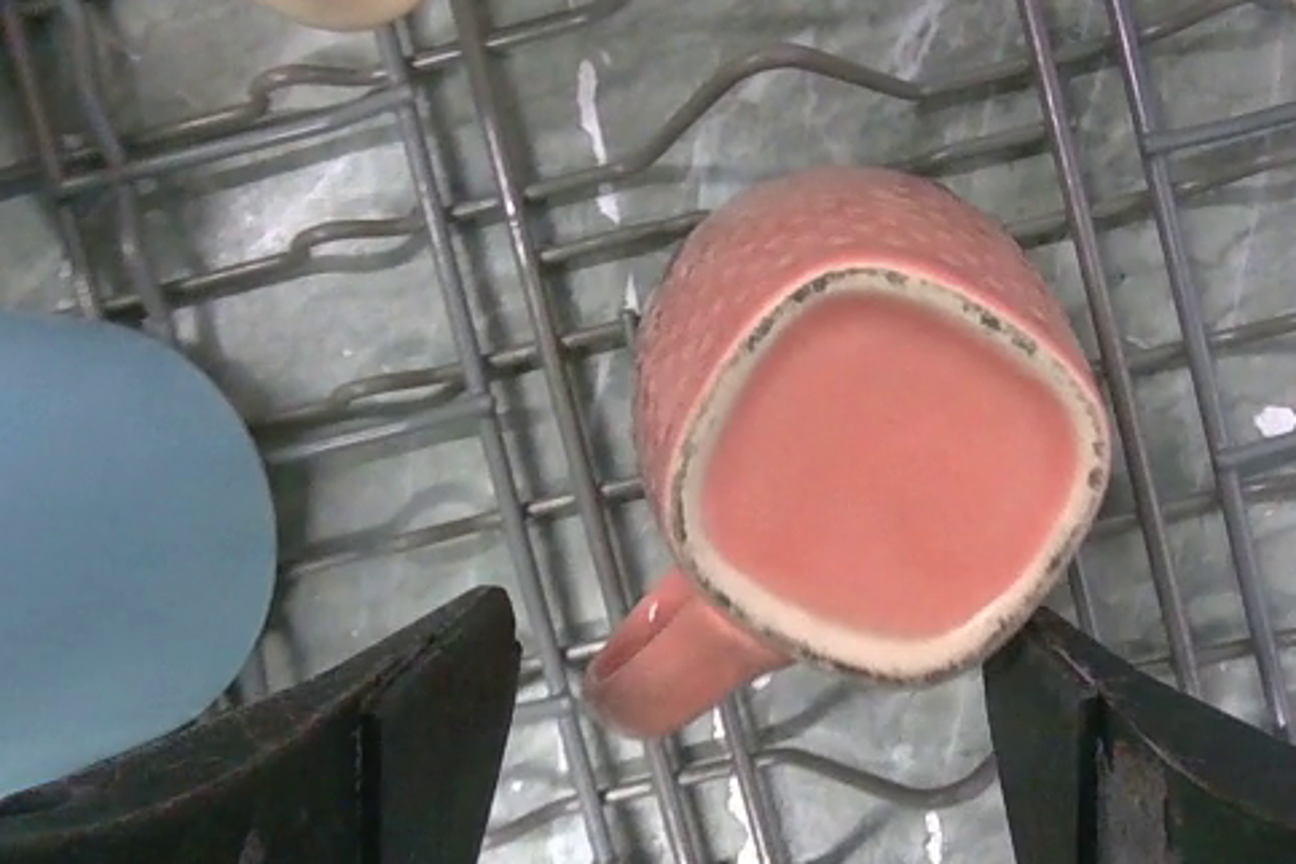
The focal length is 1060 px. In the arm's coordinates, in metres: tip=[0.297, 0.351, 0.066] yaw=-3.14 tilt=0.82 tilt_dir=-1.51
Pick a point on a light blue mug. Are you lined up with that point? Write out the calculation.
Light blue mug: pixel (60, 540)
Going straight down, the gripper lands at: (768, 610)
Gap right in the image ≈ -0.102 m
Gap up in the image ≈ 0.009 m
Image right, in the arm's axes = (cos(yaw), sin(yaw)) = (cos(-3.14), sin(-3.14)) = (-1.000, -0.002)
Image up, in the arm's axes = (-sin(yaw), cos(yaw)) = (0.002, -1.000)
Move = gap right × image right + gap up × image up = -0.102 × (-1.000, -0.002) + 0.009 × (0.002, -1.000) = (0.102, -0.009) m
New position = tip + move = (0.297, 0.351) + (0.102, -0.009) = (0.399, 0.342) m
Distance to move = √(0.102² + (-0.009)²) = 0.102 m
Lined up (within 0.02 m)? 0.102 ≥ 0.02, so no
